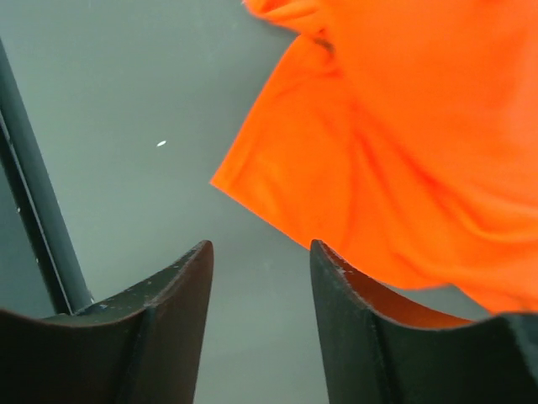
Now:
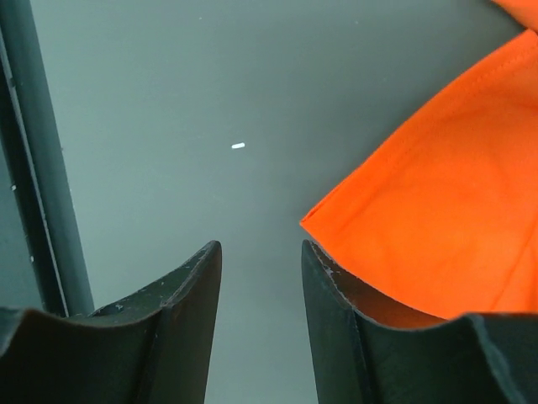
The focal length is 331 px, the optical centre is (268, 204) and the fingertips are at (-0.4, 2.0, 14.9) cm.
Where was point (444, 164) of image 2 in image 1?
[288, 122]
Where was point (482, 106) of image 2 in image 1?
[296, 82]
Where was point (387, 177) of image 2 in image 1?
[255, 139]
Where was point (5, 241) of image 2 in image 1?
[19, 256]
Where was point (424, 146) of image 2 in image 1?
[272, 113]
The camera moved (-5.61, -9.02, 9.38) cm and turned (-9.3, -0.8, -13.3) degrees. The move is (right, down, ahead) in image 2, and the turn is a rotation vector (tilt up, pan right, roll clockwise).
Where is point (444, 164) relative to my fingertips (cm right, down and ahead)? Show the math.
In image 1: (288, 122)
Lens distortion: small
Corrected for the turn = (288, 122) rotated by (9.3, 0.8, 13.3) degrees = (320, 70)
Disparity in x = 320 - 444 = -124 px
Pixels from centre = 320 - 268 = 52 px
Depth = (focal length * move right - pixels from centre * move ahead) / disparity = (331 * (-5.61) - 52 * 9.38) / (-124) = (-1856.91 - 487.76) / (-124) = -2344.67 / (-124) = 18.9 cm
Right of the camera = (x - centre x) * depth / focal length = (444 - 268) * 18.9 / 331 = 10.0 cm
Down from the camera = (y - centre y) * depth / focal length = (164 - 204) * 18.9 / 331 = -2.3 cm
Offset = (right, down, depth) - fingertips = (10.0, -2.3, 18.9) - (-0.4, 2.0, 14.9) = (10.4, -4.3, 4.0) cm
Would closing now pinch that exact spot? no
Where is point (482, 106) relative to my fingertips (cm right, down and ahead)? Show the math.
In image 1: (296, 82)
Lens distortion: small
Corrected for the turn = (296, 82) rotated by (9.3, 0.8, 13.3) degrees = (339, 28)
Disparity in x = 339 - 482 = -143 px
Pixels from centre = 339 - 268 = 71 px
Depth = (focal length * move right - pixels from centre * move ahead) / disparity = (331 * (-5.61) - 71 * 9.38) / (-143) = (-1856.91 - 665.98) / (-143) = -2522.89 / (-143) = 17.6 cm
Right of the camera ≈ 11.5 cm
Down from the camera ≈ -5.3 cm
Offset = (right, down, depth) - fingertips = (11.5, -5.3, 17.6) - (-0.4, 2.0, 14.9) = (11.9, -7.3, 2.7) cm
Would closing now pinch that exact spot? no
